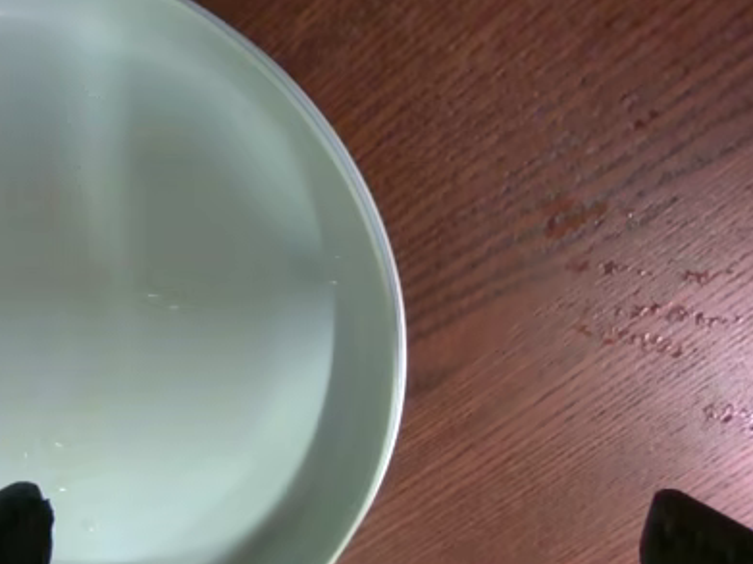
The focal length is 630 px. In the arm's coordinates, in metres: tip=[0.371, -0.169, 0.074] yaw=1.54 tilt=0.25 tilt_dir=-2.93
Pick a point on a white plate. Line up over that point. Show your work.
White plate: at (68, 285)
Going straight down, the gripper lands at: (358, 380)
Error right in the picture ≈ -0.078 m
Error up in the picture ≈ 0.022 m
Picture right, in the arm's axes = (cos(yaw), sin(yaw)) = (cos(1.54), sin(1.54)) = (0.031, 1.000)
Picture up, in the arm's axes = (-sin(yaw), cos(yaw)) = (-1.000, 0.031)
Move = error right × picture right + error up × picture up = -0.078 × (0.031, 1.000) + 0.022 × (-1.000, 0.031) = (-0.024, -0.077) m
Goal = tip + move = (0.371, -0.169) + (-0.024, -0.077) = (0.347, -0.246) m
Length of the move = √((-0.024)² + (-0.077)²) = 0.081 m
Lined up before moving (within 0.02 m)? 0.081 ≥ 0.02, so no
